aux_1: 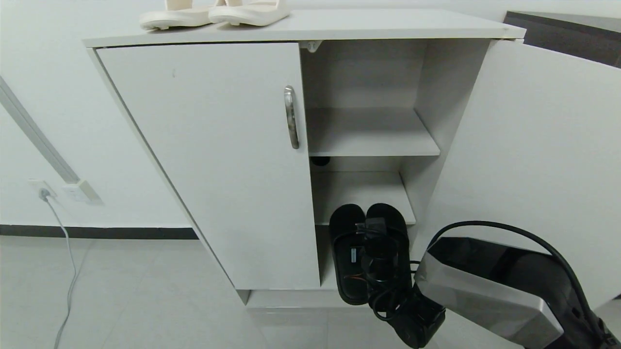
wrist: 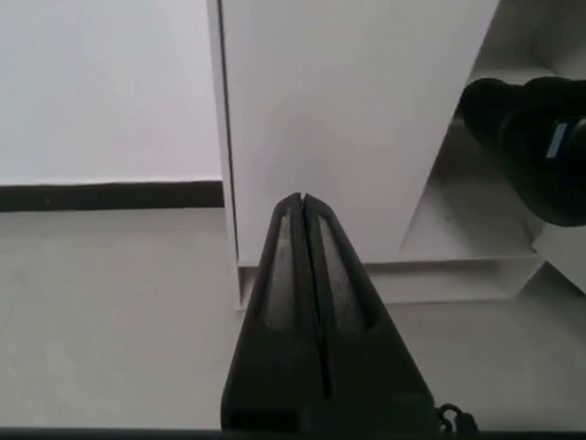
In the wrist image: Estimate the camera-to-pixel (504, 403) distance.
Pixel (504, 403) appears at a camera distance of 56.3 centimetres.

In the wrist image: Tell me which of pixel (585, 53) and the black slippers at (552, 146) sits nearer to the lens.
Looking at pixel (585, 53) and the black slippers at (552, 146), the camera sits closer to the black slippers at (552, 146).

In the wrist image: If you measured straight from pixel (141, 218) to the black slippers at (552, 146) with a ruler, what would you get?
As the crow flies, pixel (141, 218) to the black slippers at (552, 146) is 60.6 centimetres.

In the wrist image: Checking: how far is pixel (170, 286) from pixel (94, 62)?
From pixel (170, 286) to pixel (94, 62) it is 34.5 centimetres.

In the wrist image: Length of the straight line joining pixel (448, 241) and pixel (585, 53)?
The estimated distance from pixel (585, 53) to pixel (448, 241) is 27.3 centimetres.

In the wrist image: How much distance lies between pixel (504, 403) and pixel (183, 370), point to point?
The distance separating pixel (504, 403) and pixel (183, 370) is roughly 44.9 centimetres.

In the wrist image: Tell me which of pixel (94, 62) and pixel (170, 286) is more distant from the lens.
Of the two, pixel (94, 62) and pixel (170, 286), the farther is pixel (170, 286).

